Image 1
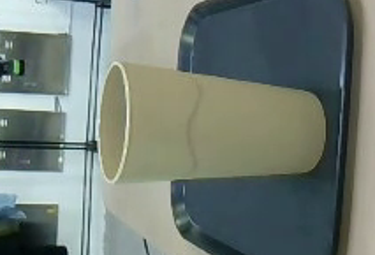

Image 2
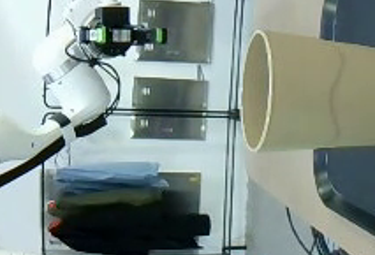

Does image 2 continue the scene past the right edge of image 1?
no

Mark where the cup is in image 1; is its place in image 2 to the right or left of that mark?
right

